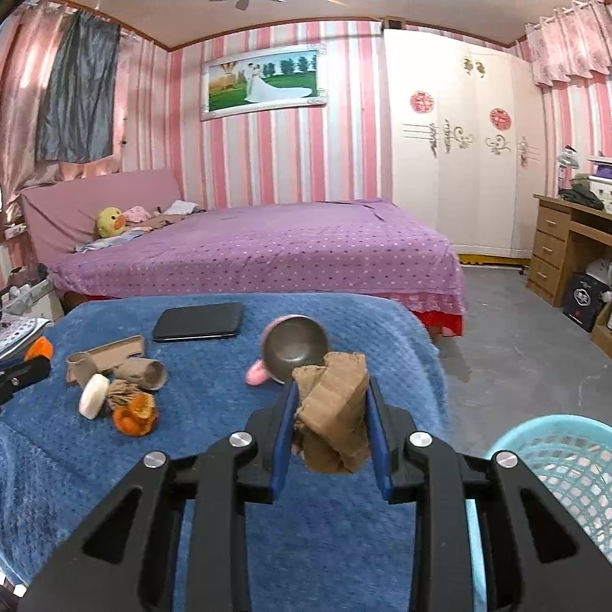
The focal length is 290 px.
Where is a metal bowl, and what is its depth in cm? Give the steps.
Pixel: (294, 341)
Edges: (263, 358), (324, 330)
Span in pixels = √((324 - 263)² + (358 - 330)²) = 67 px
Physical span ≈ 7.4 cm
Distance = focal length · physical span / span in pixels = 290 · 7.4 / 67 = 32.0 cm
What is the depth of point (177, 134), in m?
2.428
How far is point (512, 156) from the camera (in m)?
1.917
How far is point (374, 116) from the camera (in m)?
2.377
